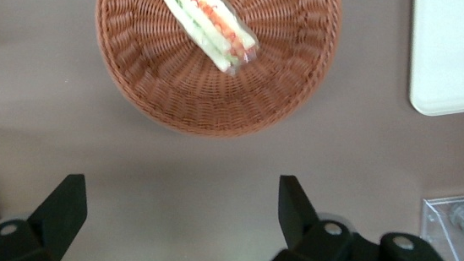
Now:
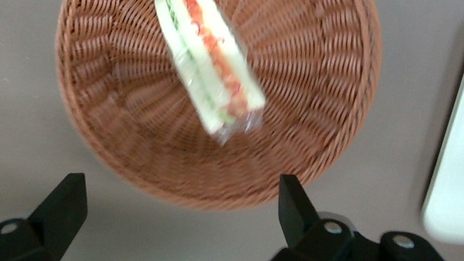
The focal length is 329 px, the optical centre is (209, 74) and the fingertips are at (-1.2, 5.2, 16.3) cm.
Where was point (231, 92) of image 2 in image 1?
[230, 40]
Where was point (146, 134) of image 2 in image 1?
[180, 93]
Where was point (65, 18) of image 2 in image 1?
[100, 22]
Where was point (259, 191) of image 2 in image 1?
[275, 111]
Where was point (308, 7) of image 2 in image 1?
out of view
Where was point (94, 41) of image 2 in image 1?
[124, 34]
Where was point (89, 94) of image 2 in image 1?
[131, 73]
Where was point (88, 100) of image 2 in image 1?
[131, 78]
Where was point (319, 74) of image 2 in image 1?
[299, 13]
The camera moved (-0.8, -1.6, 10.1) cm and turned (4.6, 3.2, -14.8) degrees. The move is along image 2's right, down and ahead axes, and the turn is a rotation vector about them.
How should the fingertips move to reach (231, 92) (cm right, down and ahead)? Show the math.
In image 1: (230, 40)
Lens distortion: small
With the camera's turn undone = (230, 40) rotated by (-4.6, -3.2, 14.8) degrees = (216, 70)
Parallax in y = 70 − 92 = -22 px
Pixels from centre = 70 − 74 = -4 px
Depth = (focal length × move down − pixels from centre × move ahead) ÷ parallax = (329 × (-1.6) − (-4) × 10.1) ÷ (-22) = (-526.4 − (-40.4)) ÷ (-22) = -486 ÷ (-22) = 22.1 cm
Right of the camera = (x − centre x) × depth ÷ focal length = (231 − 209) × 22.1 ÷ 329 = 1.5 cm
Down from the camera = (y − centre y) × depth ÷ focal length = (92 − 74) × 22.1 ÷ 329 = 1.2 cm
From the fingertips = (right, down, depth) − fingertips = (1.5, 1.2, 22.1) − (-1.2, 5.2, 16.3) = (2.7, -4.0, 5.8) cm
Between the fingers? no
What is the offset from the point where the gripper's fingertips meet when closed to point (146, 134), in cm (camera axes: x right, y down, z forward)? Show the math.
In image 1: (180, 93)
Lens distortion: small
With the camera's turn undone = (180, 93) rotated by (-4.6, -3.2, 14.8) degrees = (154, 109)
Parallax in y = 109 − 134 = -25 px
Pixels from centre = 109 − 74 = 35 px
Depth = (focal length × move down − pixels from centre × move ahead) ÷ parallax = (329 × (-1.6) − 35 × 10.1) ÷ (-25) = (-526.4 − 353.5) ÷ (-25) = -879.9 ÷ (-25) = 35.2 cm
Right of the camera = (x − centre x) × depth ÷ focal length = (146 − 209) × 35.2 ÷ 329 = -6.7 cm
Down from the camera = (y − centre y) × depth ÷ focal length = (134 − 74) × 35.2 ÷ 329 = 6.4 cm
From the fingertips = (right, down, depth) − fingertips = (-6.7, 6.4, 35.2) − (-1.2, 5.2, 16.3) = (-5.5, 1.2, 18.9) cm
Between the fingers? no
